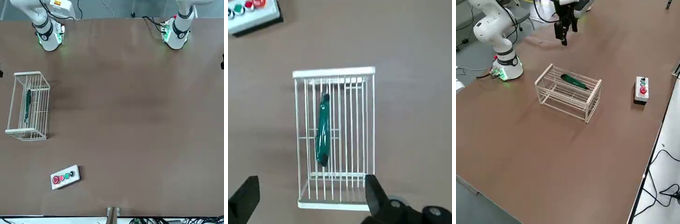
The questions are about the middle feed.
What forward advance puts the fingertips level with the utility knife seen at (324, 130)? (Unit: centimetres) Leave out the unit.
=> 28.2
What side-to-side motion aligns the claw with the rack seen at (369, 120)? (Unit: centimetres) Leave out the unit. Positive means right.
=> 14.7
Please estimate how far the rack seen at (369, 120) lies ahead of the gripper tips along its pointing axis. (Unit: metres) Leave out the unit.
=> 0.400
